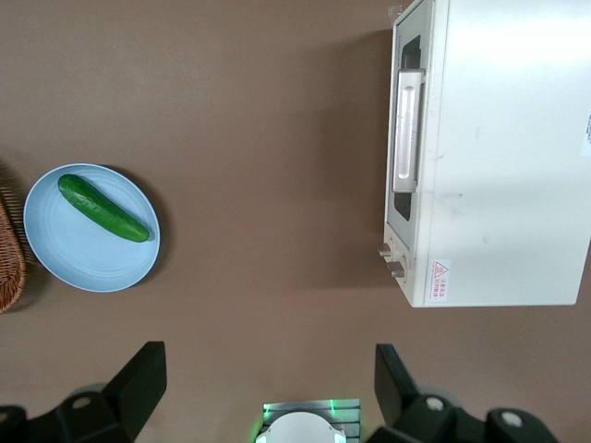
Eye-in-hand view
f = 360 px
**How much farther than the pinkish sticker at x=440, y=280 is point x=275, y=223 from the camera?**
Approximately 193 millimetres.

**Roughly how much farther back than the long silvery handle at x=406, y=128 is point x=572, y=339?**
It's 297 millimetres deeper.

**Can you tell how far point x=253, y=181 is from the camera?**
597 millimetres.

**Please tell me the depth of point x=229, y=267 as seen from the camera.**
639 millimetres or so.

